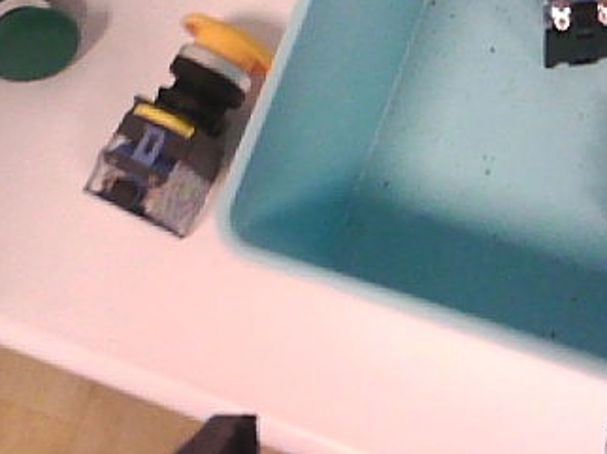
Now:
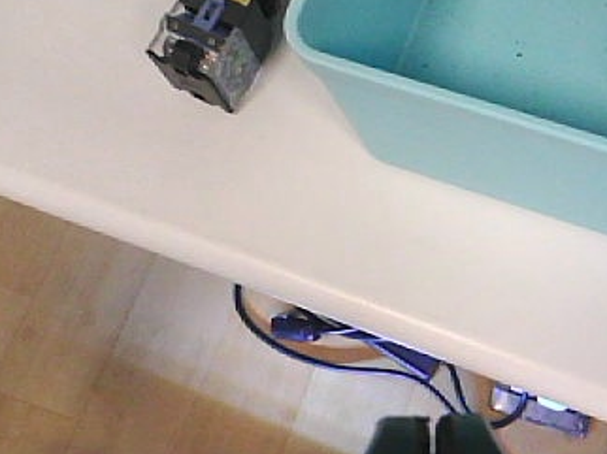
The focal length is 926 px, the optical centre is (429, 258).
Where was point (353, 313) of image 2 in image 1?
[318, 452]
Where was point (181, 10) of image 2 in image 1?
[120, 141]
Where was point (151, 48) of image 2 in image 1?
[89, 184]
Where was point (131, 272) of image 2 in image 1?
hidden
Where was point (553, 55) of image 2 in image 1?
[523, 172]
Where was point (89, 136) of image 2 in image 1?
[31, 265]
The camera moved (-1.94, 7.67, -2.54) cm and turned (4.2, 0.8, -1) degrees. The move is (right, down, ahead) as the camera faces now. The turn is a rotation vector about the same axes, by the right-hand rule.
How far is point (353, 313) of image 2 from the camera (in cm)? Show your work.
In image 1: (318, 452)
Lens distortion: small
Corrected for the turn = (318, 452) rotated by (-4.2, -0.8, 1) degrees = (299, 522)
Shift in y = 522 - 313 = 209 px
Pixels from centre = 522 - 258 = 264 px
Depth = (focal length · move down - pixels from centre · move ahead) / shift = (926 · 7.67 - 264 · (-2.54)) / 209 = (7102.42 - (-670.56)) / 209 = 7772.98 / 209 = 37.2 cm
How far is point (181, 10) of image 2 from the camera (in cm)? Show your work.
In image 1: (120, 141)
Lens distortion: small
Corrected for the turn = (120, 141) rotated by (-4.2, -0.8, 1) degrees = (109, 204)
Shift in y = 204 - 10 = 194 px
Pixels from centre = 204 - 258 = -54 px
Depth = (focal length · move down - pixels from centre · move ahead) / shift = (926 · 7.67 - (-54) · (-2.54)) / 194 = (7102.42 - 137.16) / 194 = 6965.26 / 194 = 35.9 cm
